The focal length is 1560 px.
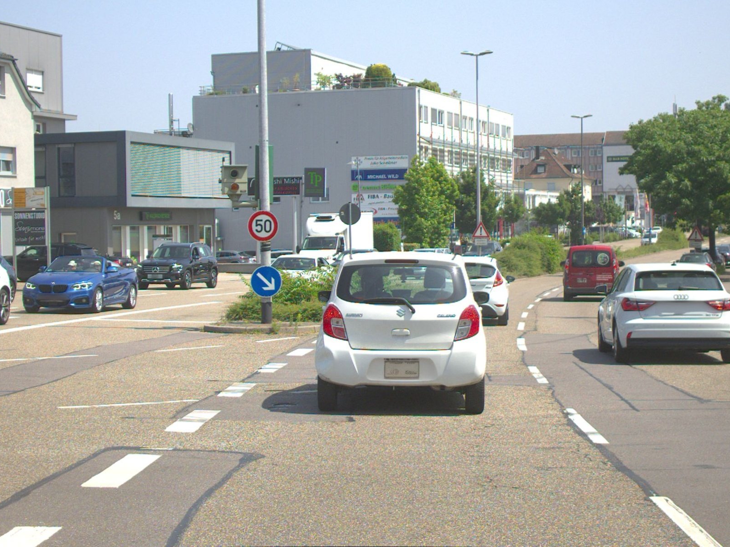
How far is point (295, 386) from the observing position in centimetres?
1762

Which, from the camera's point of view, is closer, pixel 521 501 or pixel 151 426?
pixel 521 501

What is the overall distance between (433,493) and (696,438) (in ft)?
12.5

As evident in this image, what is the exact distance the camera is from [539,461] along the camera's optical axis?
38.1ft

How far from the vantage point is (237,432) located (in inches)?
520

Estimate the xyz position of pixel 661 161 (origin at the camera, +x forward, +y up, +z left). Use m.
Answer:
(79.13, 5.65, -14.96)

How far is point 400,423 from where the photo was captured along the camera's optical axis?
550 inches

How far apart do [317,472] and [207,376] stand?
8.26 metres

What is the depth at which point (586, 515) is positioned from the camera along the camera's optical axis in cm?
933

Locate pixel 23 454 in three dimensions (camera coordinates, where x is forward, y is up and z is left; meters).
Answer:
(11.65, -1.34, 2.56)

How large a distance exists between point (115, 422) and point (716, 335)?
9838mm

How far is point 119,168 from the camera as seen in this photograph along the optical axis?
77252mm

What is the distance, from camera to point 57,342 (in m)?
25.4

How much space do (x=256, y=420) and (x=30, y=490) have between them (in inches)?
173

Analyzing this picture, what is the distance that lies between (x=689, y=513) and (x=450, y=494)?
1.51 m

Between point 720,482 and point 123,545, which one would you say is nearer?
point 123,545

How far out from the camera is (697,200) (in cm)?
7466

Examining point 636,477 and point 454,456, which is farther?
point 454,456

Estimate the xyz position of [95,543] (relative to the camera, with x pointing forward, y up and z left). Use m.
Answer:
(8.25, -1.42, 1.43)

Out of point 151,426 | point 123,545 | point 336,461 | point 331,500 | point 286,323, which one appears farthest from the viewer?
point 286,323

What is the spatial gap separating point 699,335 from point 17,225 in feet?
168

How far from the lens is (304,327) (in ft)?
94.9

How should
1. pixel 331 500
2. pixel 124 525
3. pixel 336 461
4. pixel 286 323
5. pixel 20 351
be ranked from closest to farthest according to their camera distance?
1. pixel 124 525
2. pixel 331 500
3. pixel 336 461
4. pixel 20 351
5. pixel 286 323
